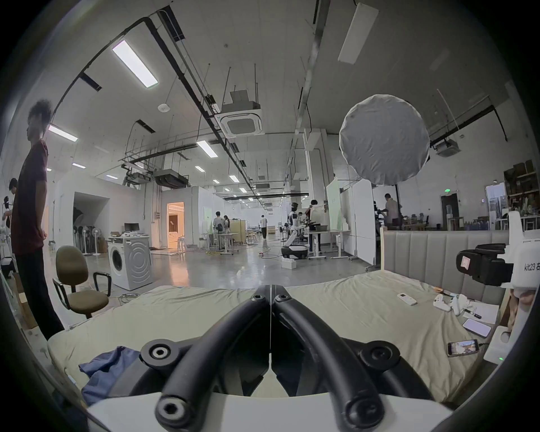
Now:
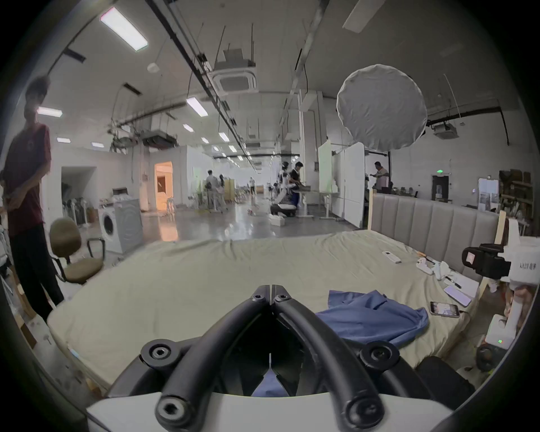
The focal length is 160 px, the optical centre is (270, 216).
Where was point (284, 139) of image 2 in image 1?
[293, 179]
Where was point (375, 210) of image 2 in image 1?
[387, 249]
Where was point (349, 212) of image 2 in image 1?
[361, 249]
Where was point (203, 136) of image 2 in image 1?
[214, 177]
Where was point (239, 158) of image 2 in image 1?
[249, 199]
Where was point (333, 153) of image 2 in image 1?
[341, 190]
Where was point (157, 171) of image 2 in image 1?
[170, 210]
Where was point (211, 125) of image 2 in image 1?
[222, 167]
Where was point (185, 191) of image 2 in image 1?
[196, 232]
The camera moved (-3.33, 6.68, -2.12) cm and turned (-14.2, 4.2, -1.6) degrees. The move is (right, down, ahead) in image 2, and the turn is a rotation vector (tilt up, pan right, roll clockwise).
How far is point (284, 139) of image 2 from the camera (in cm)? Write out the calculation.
In image 1: (293, 179)
Lens distortion: too large to triangulate
Estimated depth ~ 746.6 cm
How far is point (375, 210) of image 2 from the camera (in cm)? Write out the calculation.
In image 1: (387, 249)
Lens distortion: too large to triangulate
Estimated depth ~ 122.6 cm
